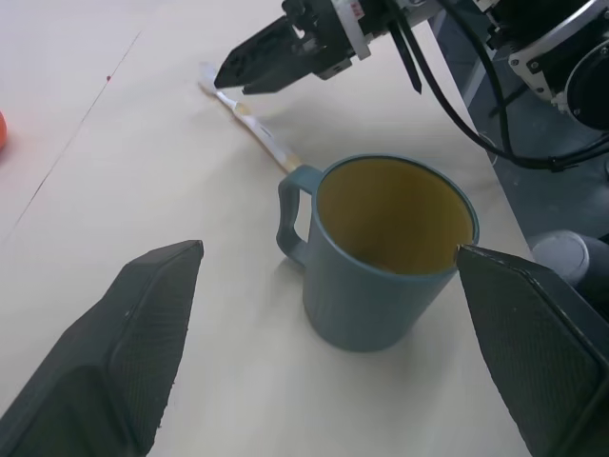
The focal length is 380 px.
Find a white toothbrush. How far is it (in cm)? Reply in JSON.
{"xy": [286, 159], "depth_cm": 31.7}
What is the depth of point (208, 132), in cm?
33.8
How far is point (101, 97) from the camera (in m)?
0.369
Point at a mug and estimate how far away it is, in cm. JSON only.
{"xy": [382, 285], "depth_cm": 16.3}
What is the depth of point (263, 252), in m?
0.259
